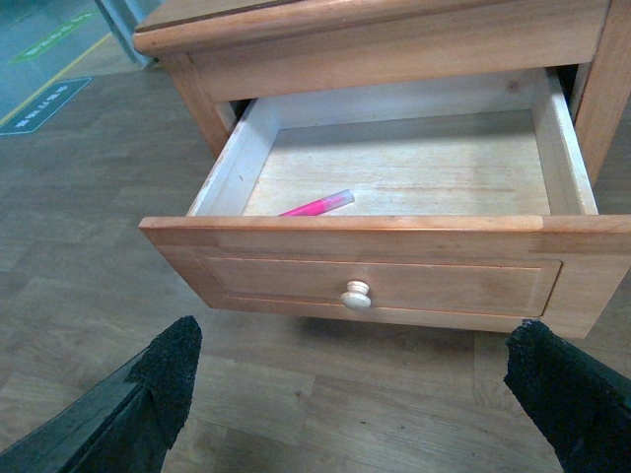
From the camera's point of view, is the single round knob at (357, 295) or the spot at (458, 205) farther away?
spot at (458, 205)
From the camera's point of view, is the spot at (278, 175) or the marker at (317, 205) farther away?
spot at (278, 175)
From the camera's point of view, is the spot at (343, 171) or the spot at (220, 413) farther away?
spot at (220, 413)
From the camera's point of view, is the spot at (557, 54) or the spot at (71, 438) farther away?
spot at (557, 54)
